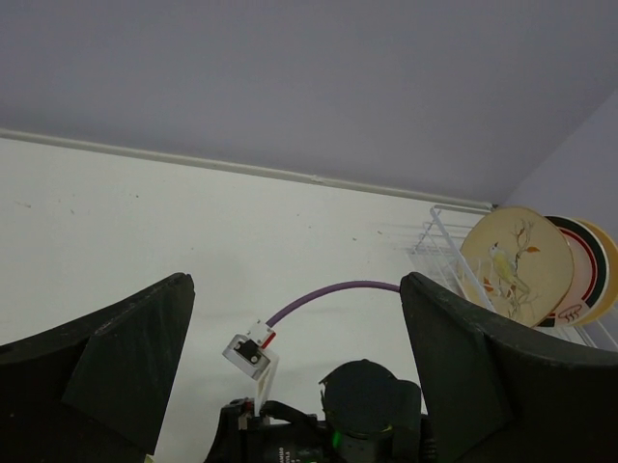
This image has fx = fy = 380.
farther from camera: the surface at (195, 342) or the surface at (166, 98)?
Answer: The surface at (166, 98)
How far away does the surface at (139, 53) sit from the point where this was shot?
Answer: 54.1 centimeters
What's the camera's distance to the surface at (160, 156)?
Answer: 65.3 centimeters
Need to know the nearer one: the surface at (269, 340) or the surface at (61, 70).
Answer: The surface at (269, 340)
